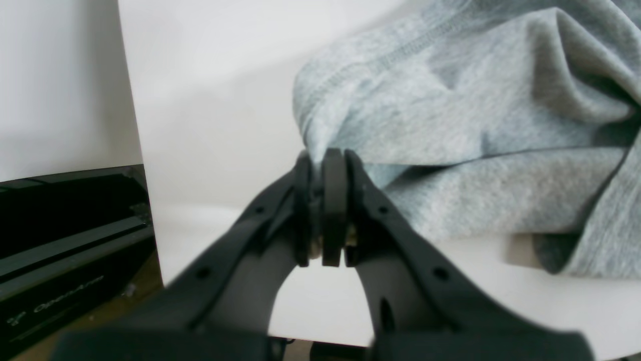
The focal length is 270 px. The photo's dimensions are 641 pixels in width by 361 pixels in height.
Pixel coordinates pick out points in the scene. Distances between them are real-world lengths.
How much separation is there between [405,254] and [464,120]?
0.417ft

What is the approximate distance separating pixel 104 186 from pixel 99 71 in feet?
2.83

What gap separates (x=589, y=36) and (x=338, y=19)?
0.15 metres

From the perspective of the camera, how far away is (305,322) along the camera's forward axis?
236 mm

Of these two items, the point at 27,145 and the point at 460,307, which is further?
the point at 27,145

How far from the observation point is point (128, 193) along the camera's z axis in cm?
108.1

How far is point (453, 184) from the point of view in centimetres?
15.9

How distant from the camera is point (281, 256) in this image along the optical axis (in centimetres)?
9.0

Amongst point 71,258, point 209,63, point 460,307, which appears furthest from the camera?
point 71,258

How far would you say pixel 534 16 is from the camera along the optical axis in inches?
5.95

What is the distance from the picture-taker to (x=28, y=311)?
2.473ft

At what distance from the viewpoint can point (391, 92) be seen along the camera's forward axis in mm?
158

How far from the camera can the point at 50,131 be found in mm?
323

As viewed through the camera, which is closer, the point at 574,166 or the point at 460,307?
the point at 460,307

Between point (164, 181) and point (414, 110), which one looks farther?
point (164, 181)

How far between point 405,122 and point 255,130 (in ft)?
0.39

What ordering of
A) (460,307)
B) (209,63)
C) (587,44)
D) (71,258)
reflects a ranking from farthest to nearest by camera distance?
(71,258) > (209,63) > (587,44) > (460,307)

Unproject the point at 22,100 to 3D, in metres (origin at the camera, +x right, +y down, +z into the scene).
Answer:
(-0.338, -0.092, 0.295)

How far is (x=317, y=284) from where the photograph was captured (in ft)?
0.75

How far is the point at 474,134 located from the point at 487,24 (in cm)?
6.6

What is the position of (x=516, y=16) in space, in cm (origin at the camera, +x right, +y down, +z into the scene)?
(11.3, -9.9, 16.0)

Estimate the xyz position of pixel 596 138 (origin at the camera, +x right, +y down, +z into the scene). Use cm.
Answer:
(15.8, -2.6, 15.6)

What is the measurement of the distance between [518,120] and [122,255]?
1207 millimetres
